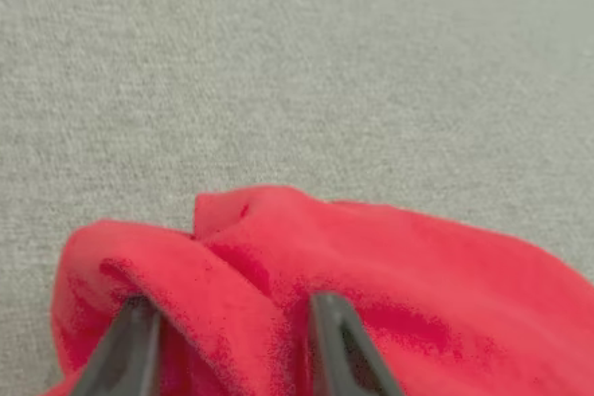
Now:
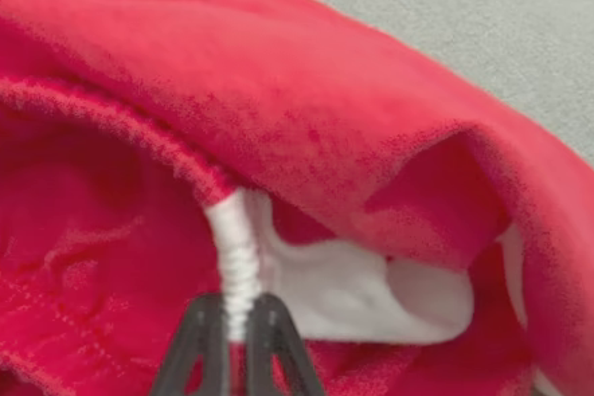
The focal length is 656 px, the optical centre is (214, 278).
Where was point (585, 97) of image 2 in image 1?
out of view
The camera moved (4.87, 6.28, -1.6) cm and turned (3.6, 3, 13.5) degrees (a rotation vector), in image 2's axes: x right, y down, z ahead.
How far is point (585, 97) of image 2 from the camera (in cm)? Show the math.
Match in image 1: out of view, so can't triangulate
Depth ≈ 34.2 cm
